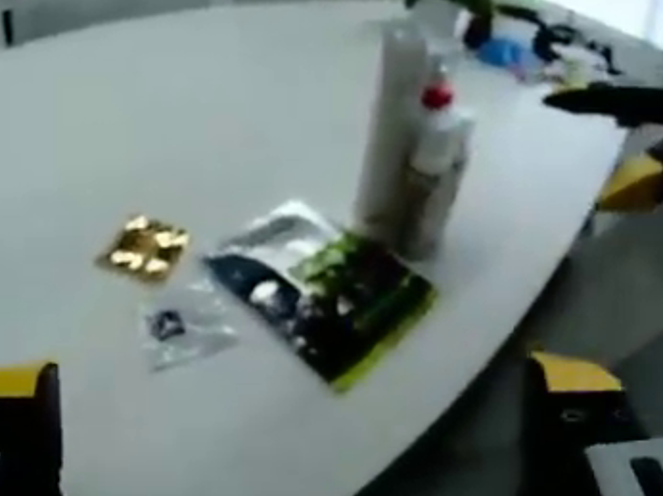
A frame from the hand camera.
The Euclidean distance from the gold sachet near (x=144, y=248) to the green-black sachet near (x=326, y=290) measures 5.9 inches.
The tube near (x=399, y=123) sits 10.4 inches from the camera.
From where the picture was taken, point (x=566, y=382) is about 3.6 inches away.
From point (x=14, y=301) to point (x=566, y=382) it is 13.1 inches.
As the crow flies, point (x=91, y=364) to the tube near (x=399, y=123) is 10.3 inches.
